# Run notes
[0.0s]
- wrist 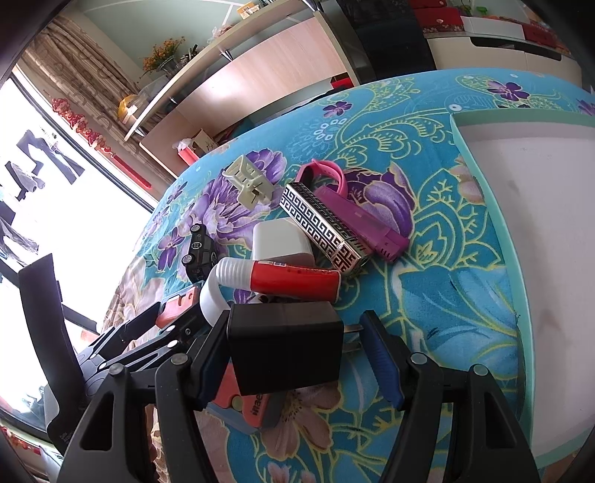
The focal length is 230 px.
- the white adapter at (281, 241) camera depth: 6.0 inches
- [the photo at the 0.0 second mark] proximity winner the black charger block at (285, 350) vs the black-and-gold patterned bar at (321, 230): the black charger block
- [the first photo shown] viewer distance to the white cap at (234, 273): 5.1 inches
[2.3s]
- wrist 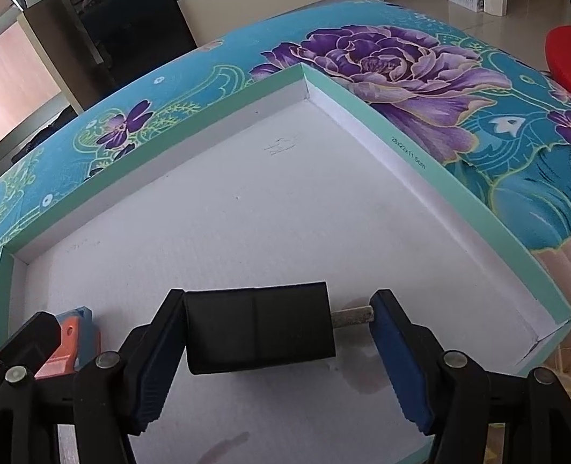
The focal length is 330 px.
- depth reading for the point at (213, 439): 4.8 inches
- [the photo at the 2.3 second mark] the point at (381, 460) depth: 4.1 inches
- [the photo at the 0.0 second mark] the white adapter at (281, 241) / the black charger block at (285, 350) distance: 3.1 inches
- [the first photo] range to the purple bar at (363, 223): 5.6 inches
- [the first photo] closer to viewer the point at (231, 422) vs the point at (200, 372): the point at (200, 372)
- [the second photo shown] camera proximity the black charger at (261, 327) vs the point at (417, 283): the black charger at (261, 327)
